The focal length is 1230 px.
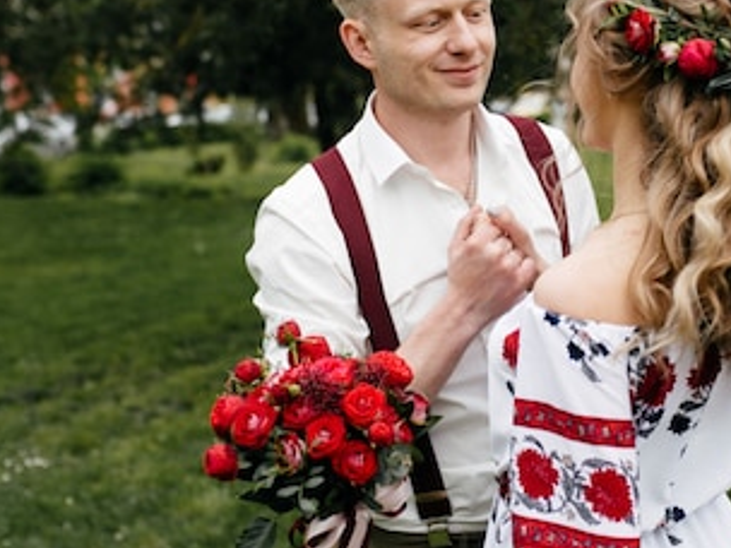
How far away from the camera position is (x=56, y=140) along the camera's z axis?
29990mm

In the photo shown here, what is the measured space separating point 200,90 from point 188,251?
609 centimetres

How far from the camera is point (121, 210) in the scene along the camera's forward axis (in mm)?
19313

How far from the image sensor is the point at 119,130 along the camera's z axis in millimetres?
18430

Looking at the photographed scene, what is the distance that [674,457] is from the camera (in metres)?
1.80

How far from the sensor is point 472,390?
219 centimetres

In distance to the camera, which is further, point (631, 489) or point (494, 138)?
point (494, 138)

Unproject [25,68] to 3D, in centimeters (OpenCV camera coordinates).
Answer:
(-386, -236, 1446)

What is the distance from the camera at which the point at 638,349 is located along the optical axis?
1.65m

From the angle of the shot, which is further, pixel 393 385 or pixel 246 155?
pixel 246 155

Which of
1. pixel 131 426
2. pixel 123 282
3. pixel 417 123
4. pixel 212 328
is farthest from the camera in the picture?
pixel 123 282

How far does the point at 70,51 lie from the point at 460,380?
25.8ft

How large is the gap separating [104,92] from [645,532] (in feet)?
52.6

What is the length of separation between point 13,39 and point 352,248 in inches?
409

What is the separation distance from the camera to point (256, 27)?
663cm

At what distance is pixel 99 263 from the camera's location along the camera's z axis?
45.0 feet

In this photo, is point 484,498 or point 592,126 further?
point 484,498

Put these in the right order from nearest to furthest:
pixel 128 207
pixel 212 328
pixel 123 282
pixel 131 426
pixel 131 426 < pixel 212 328 < pixel 123 282 < pixel 128 207

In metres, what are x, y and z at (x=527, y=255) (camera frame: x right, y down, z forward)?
(0.28, -0.03, 2.08)

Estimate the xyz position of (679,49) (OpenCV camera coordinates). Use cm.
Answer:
(43, -31, 165)

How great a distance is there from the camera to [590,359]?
1638 mm

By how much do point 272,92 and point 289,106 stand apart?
0.74 metres

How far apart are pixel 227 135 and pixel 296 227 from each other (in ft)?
75.4
